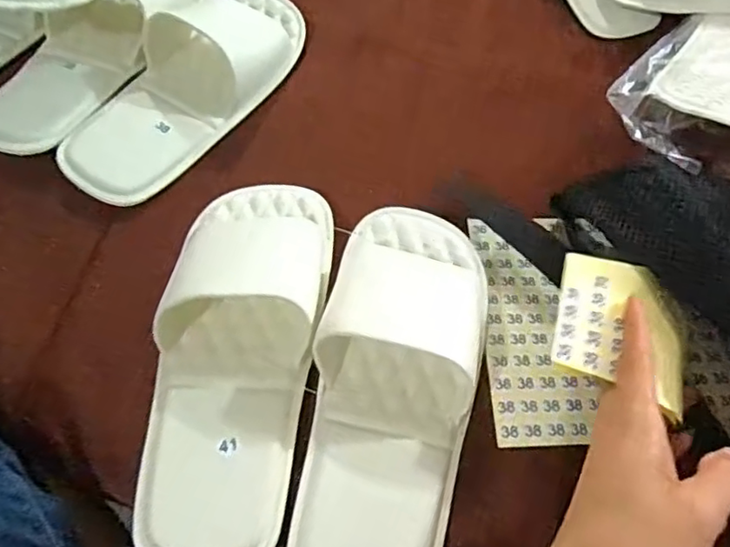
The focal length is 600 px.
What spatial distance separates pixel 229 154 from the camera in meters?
0.466

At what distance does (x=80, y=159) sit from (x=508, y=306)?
0.317 metres

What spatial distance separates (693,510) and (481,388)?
13.8 centimetres

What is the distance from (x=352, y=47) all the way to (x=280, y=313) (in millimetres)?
262

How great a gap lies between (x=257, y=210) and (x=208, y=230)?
37 millimetres

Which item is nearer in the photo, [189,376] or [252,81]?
[189,376]

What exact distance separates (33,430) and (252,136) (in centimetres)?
24.6

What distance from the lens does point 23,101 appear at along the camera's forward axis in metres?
0.450

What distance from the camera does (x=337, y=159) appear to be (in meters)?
0.492

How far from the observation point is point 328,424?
1.181 ft

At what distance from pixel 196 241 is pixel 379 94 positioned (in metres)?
0.214

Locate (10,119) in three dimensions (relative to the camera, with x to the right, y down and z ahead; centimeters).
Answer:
(-25.8, -11.3, 44.3)

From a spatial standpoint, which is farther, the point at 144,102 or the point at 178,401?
the point at 144,102

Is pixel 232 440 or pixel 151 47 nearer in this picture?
pixel 232 440

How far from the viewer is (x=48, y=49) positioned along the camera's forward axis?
48.4cm

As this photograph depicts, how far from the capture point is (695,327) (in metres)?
0.392

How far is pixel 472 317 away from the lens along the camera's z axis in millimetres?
375

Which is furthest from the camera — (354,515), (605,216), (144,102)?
(144,102)

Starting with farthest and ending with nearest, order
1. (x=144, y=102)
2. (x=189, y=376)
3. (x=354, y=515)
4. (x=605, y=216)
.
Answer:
(x=144, y=102)
(x=605, y=216)
(x=189, y=376)
(x=354, y=515)

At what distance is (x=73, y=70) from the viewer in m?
0.467

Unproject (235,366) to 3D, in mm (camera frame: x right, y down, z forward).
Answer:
(-76, 54, 374)

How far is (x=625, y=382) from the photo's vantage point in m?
0.305

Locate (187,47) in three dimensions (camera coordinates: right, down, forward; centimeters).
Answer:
(-14.5, -18.6, 48.4)
